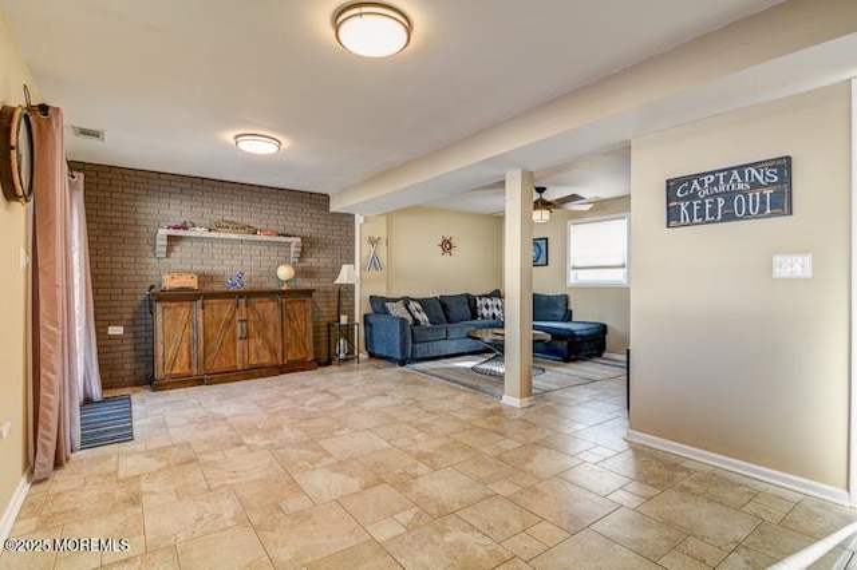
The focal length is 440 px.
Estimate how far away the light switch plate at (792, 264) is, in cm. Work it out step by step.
Edges: (771, 266), (812, 266)
Real size ~ 23.0 cm
Size in pixels = 812 - 771 = 41 px
Distance from the camera = focal length * real size / size in pixels = 440 * 23.0 / 41 = 246.8 cm
